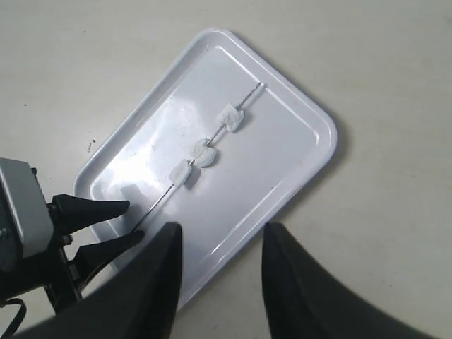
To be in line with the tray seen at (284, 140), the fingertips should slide 2in to the right.
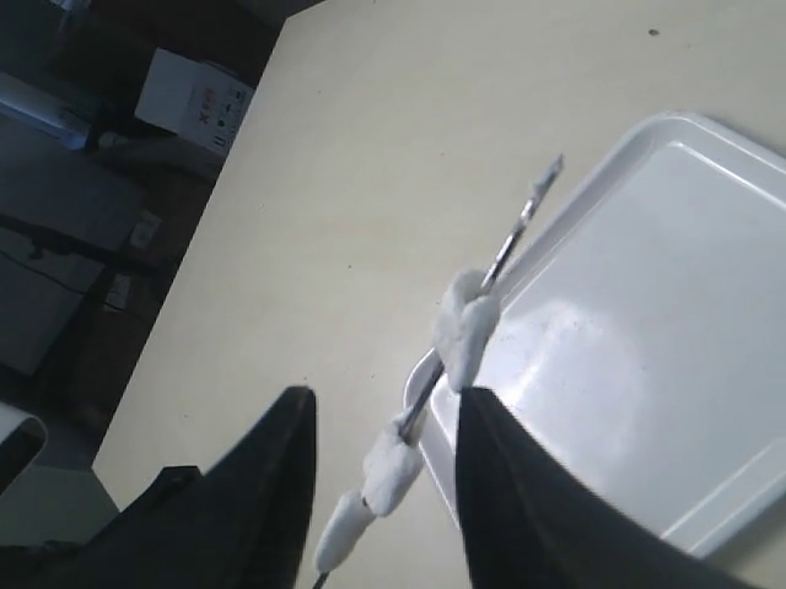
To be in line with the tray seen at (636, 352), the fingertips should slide 5in to the right.
